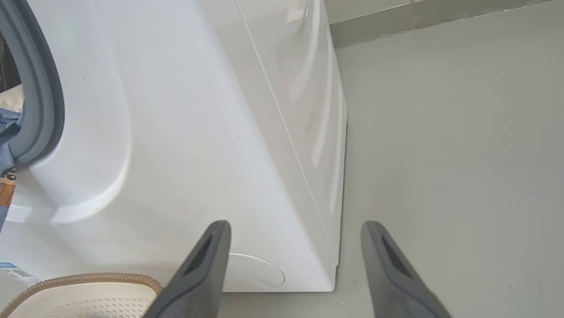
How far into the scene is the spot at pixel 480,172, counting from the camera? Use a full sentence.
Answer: The distance between the camera and the spot at pixel 480,172 comes out to 48.4 cm.
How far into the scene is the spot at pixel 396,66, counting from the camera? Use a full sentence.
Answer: The distance between the camera and the spot at pixel 396,66 comes out to 74.6 cm.
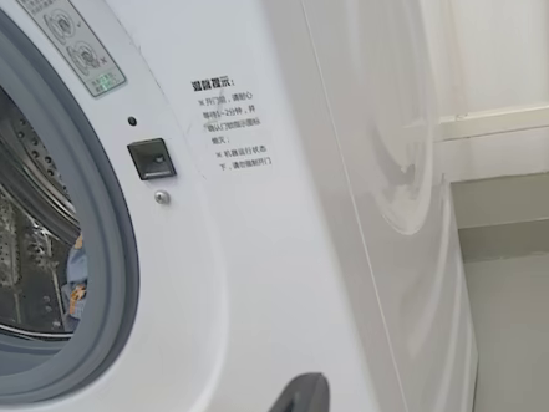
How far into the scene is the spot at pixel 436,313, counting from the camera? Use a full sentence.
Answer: The distance between the camera and the spot at pixel 436,313 comes out to 55.6 cm.
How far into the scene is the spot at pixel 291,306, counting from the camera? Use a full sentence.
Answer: The distance between the camera and the spot at pixel 291,306 comes out to 36.2 cm.
